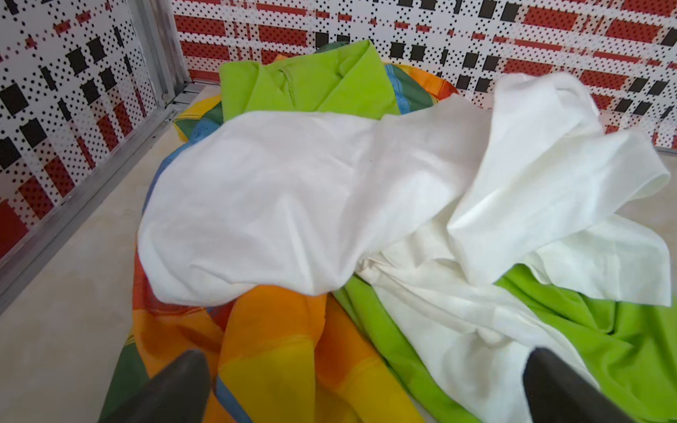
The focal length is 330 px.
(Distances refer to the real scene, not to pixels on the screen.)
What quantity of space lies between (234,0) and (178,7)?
0.081 meters

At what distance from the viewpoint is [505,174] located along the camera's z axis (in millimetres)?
196

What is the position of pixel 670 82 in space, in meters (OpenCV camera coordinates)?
(0.490, -0.178, 0.431)

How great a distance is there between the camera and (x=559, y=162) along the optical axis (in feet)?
0.643

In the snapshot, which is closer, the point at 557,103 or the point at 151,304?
the point at 557,103

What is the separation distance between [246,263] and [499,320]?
148 millimetres

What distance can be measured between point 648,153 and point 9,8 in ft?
1.644

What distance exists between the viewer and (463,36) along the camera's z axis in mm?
433

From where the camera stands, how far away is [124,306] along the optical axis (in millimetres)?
265

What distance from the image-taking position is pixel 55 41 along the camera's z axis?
0.344 m

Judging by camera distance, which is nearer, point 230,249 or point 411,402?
point 230,249

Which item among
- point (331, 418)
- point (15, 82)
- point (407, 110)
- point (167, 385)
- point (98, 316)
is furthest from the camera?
point (407, 110)

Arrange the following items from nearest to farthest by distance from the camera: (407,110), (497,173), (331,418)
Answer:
(331,418)
(497,173)
(407,110)

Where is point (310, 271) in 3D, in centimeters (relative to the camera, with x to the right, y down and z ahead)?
(-1.4, 2.9, 18.0)

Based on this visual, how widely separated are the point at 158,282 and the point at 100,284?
127mm

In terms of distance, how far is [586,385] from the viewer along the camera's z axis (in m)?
0.075

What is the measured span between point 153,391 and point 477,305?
17.5 centimetres

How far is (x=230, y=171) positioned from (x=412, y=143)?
0.127m

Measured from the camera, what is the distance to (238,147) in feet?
0.721

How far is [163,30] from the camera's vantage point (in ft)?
1.477

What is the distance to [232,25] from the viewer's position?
18.17 inches

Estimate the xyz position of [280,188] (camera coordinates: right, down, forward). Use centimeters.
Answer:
(-3.3, -1.3, 19.7)

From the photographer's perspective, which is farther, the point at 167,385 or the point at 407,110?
the point at 407,110
